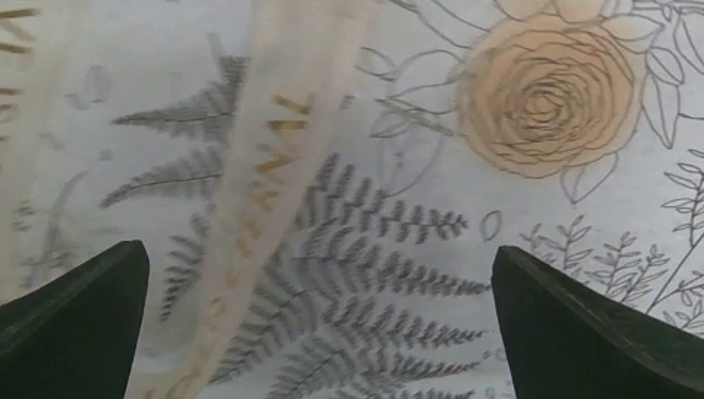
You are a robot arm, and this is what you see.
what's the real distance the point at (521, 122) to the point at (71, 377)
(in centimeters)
10.7 cm
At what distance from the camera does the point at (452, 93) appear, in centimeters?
14.4 cm
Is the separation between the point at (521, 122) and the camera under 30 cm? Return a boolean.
True
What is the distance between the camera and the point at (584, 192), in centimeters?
15.3 cm
